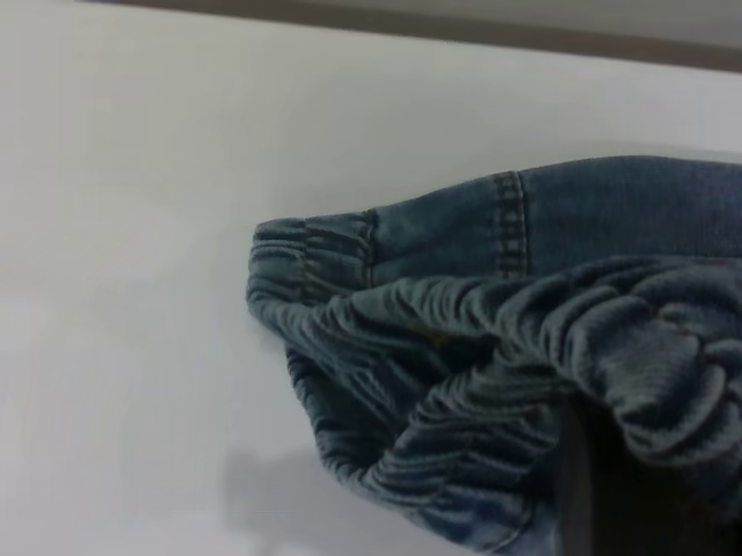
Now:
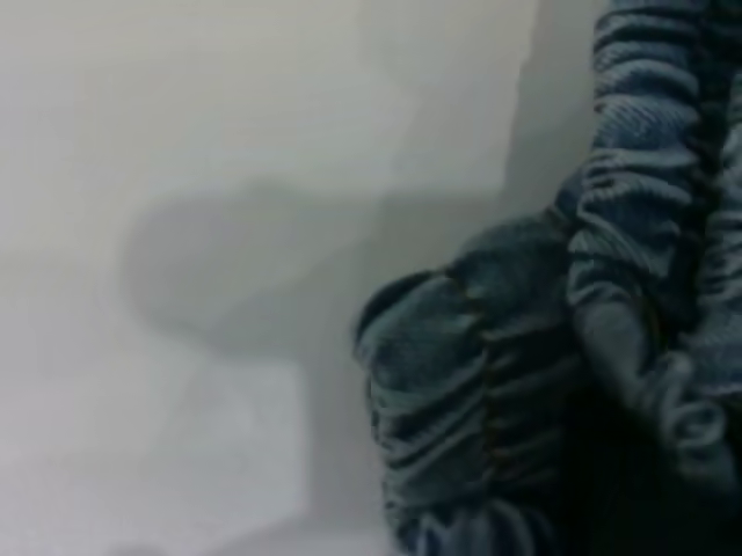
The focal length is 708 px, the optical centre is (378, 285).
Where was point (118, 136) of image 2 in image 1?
[218, 179]
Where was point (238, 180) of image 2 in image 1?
[266, 206]
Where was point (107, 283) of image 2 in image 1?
[200, 241]
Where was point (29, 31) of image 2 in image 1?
[190, 129]
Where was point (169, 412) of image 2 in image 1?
[215, 302]
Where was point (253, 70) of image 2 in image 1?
[282, 159]
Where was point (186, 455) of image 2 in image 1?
[218, 322]
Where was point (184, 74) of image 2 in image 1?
[252, 157]
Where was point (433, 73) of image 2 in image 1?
[364, 173]
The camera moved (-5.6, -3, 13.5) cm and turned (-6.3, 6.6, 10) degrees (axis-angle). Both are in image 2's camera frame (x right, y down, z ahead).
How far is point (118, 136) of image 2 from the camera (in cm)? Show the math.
Match in image 1: (218, 179)
Lens distortion: small
Corrected for the turn = (218, 179) rotated by (6.3, -6.6, -10) degrees = (101, 132)
Disparity in x = 101 - 118 = -17 px
Pixels from centre = 101 - 378 = -277 px
Depth = (focal length * move right - pixels from centre * move ahead) / disparity = (708 * (-5.6) - (-277) * 13.5) / (-17) = (-3964.8 - (-3739.5)) / (-17) = -225.3 / (-17) = 13.3 cm
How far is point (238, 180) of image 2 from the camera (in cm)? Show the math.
Match in image 1: (266, 206)
Lens distortion: small
Corrected for the turn = (266, 206) rotated by (6.3, -6.6, -10) degrees = (158, 152)
Disparity in x = 158 - 238 = -80 px
Pixels from centre = 158 - 378 = -220 px
Depth = (focal length * move right - pixels from centre * move ahead) / disparity = (708 * (-5.6) - (-220) * 13.5) / (-80) = (-3964.8 - (-2970)) / (-80) = -994.8 / (-80) = 12.4 cm
